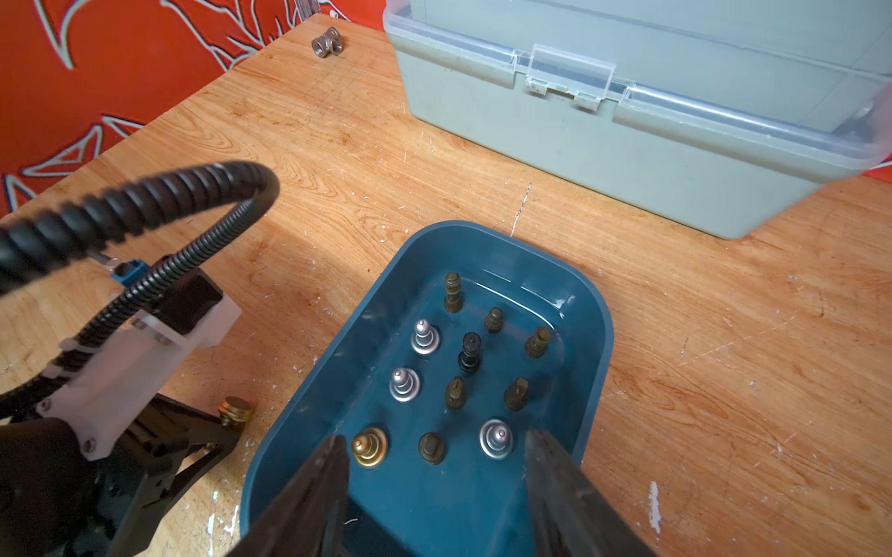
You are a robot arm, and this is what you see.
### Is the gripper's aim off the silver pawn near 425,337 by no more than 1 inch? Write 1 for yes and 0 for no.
0

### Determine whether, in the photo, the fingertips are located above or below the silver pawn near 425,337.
below

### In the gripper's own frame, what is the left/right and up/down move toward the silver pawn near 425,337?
left 1.1 centimeters, down 7.8 centimeters

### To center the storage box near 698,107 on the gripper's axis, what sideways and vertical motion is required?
right 19.6 centimeters, up 8.6 centimeters

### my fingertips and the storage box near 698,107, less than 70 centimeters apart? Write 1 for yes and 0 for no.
1

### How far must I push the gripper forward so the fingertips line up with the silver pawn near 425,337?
roughly 15.2 centimeters

